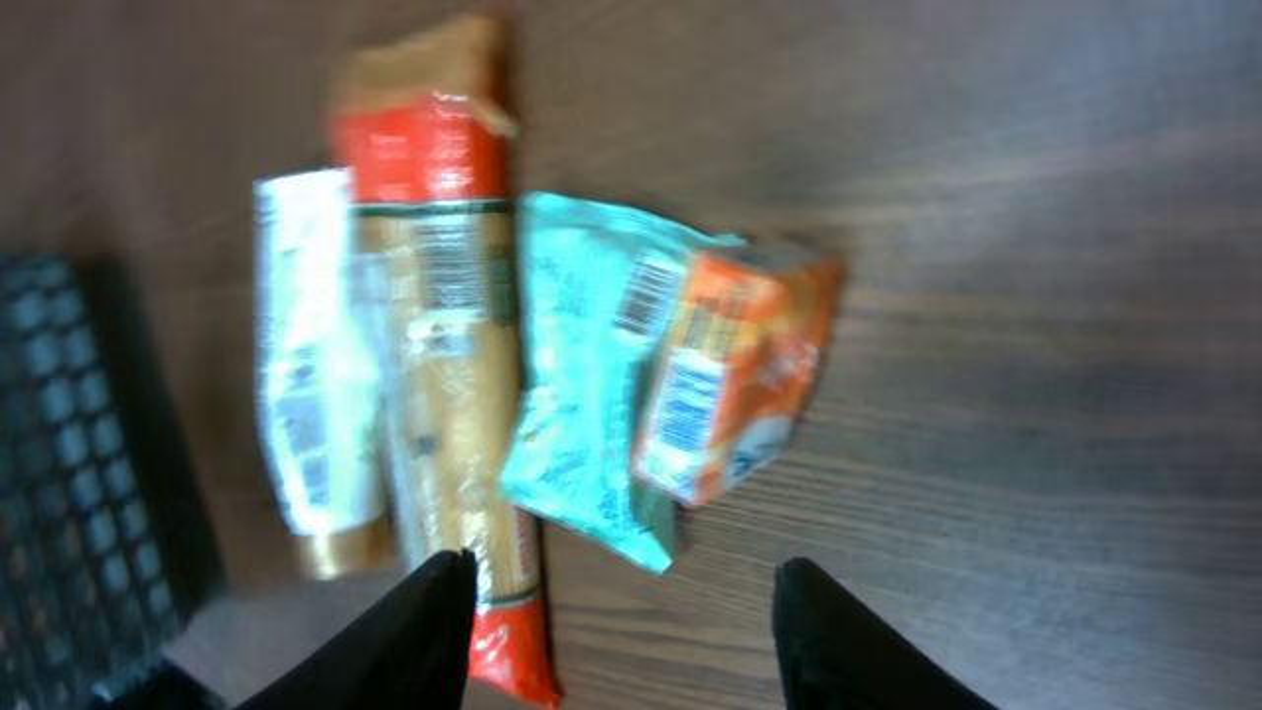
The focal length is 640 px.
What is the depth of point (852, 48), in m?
0.18
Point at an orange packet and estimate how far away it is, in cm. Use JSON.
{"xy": [746, 338], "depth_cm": 16.7}
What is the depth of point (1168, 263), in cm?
15.2
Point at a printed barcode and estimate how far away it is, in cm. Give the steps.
Pixel: (655, 283)
Opposite edges: (634, 332), (660, 268)
Size in pixels = √((660 − 634)² + (332 − 268)²) = 69 px
True size ≈ 2.2 cm
Depth = focal length × true size / size in pixels = 640 × 2.2 / 69 = 20.4 cm
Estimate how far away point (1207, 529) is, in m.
0.16
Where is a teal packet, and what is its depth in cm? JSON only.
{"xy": [602, 253], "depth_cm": 22.0}
